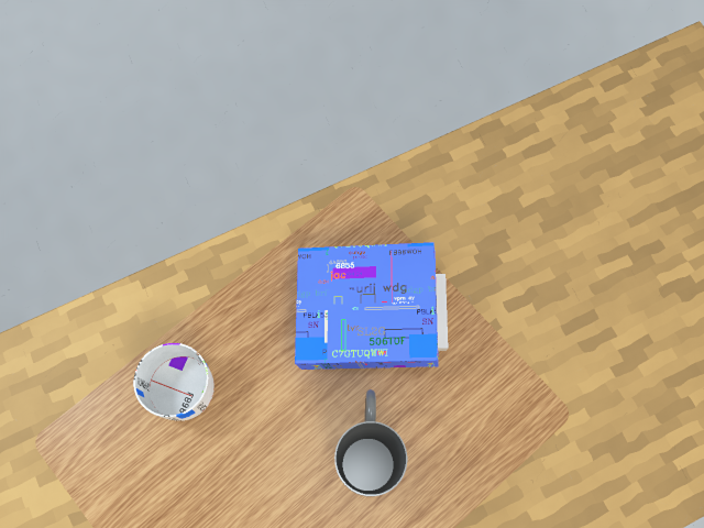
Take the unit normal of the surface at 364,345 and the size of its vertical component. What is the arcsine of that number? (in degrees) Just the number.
81

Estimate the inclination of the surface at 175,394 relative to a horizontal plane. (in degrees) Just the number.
0

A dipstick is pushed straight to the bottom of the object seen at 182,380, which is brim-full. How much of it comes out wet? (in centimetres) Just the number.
5.4

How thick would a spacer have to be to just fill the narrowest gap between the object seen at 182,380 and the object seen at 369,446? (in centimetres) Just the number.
15.0

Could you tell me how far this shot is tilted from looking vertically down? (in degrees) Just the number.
18

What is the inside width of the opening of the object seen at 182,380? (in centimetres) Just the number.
7.5

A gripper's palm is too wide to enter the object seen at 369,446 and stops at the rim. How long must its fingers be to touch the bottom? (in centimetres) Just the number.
9.3

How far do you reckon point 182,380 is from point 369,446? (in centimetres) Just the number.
22.1

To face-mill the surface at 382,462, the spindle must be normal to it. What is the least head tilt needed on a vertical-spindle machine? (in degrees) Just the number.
0

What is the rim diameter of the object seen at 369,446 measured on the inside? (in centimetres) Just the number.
6.8

